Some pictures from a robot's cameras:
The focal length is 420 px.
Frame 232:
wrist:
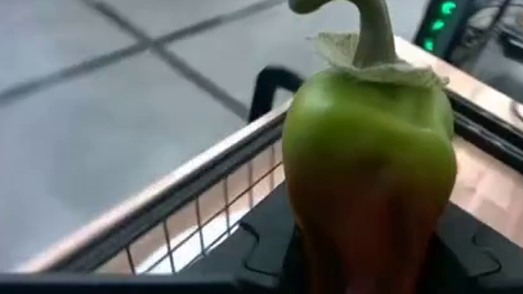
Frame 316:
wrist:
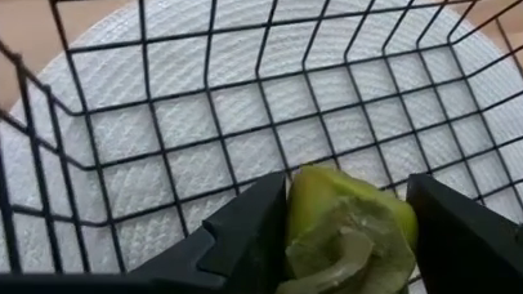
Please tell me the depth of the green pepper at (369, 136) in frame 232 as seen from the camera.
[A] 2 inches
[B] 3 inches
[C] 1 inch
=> [B]
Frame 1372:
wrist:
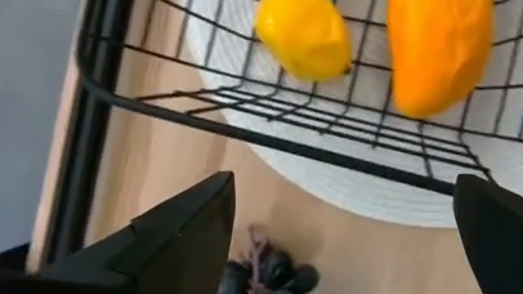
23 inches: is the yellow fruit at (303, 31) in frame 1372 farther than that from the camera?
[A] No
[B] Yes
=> [A]
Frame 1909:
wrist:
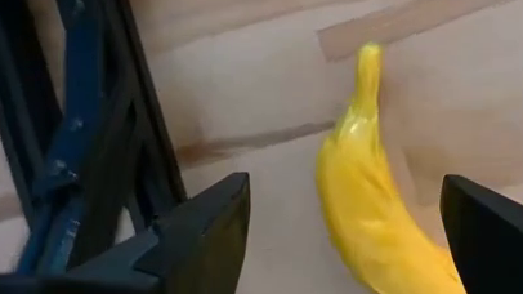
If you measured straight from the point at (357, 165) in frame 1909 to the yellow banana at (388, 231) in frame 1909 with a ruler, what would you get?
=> 1 inch
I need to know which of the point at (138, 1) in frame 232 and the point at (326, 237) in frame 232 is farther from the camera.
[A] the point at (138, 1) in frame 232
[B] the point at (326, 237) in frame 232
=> [A]
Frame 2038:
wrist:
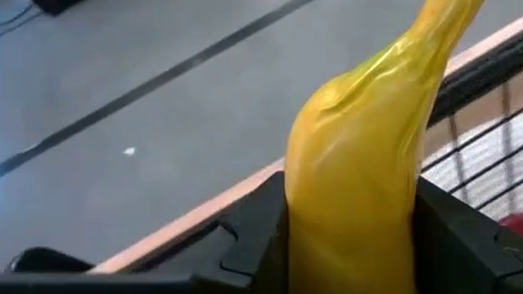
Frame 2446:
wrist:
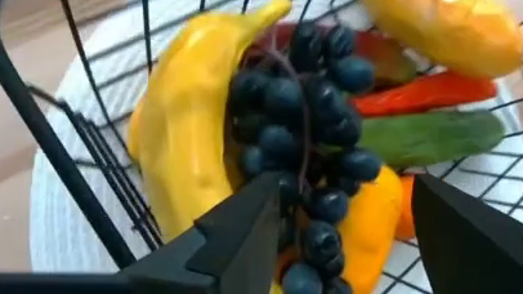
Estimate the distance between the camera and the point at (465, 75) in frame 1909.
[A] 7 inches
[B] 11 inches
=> [A]
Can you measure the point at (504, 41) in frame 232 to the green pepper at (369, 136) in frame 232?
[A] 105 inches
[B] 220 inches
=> [A]
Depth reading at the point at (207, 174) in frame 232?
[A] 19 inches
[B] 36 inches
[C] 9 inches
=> [A]
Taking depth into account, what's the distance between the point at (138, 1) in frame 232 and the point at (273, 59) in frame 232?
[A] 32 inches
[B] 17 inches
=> [A]
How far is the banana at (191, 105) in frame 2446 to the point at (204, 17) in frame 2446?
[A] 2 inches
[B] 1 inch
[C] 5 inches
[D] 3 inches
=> [A]
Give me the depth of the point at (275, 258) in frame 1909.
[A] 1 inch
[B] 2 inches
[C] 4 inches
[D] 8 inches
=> [D]
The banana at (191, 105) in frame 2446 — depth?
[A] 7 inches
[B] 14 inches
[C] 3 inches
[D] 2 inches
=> [A]
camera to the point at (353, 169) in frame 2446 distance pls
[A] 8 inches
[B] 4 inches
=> [A]
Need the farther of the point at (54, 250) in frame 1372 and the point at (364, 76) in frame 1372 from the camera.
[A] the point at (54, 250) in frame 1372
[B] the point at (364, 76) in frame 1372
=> [A]
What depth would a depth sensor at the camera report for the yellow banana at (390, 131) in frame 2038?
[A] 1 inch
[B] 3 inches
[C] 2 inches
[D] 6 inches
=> [B]
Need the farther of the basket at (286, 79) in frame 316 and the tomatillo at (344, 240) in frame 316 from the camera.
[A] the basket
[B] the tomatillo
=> [A]
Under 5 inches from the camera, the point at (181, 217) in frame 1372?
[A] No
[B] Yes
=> [B]
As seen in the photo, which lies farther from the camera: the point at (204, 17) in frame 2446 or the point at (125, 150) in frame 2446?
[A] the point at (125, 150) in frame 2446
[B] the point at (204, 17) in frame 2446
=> [A]
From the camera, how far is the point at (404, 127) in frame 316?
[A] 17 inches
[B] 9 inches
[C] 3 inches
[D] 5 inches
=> [B]
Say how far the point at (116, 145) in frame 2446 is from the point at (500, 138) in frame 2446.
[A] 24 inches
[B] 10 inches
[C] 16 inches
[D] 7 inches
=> [B]
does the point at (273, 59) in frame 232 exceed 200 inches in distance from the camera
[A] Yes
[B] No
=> [B]
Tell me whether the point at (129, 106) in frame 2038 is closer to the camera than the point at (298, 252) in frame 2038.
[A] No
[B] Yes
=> [A]
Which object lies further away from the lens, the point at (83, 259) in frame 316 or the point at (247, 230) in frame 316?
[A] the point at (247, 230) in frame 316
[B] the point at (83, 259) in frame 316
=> [B]
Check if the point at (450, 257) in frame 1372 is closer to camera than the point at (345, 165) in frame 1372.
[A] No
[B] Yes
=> [A]
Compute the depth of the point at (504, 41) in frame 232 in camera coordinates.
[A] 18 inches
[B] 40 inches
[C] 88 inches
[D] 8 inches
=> [C]
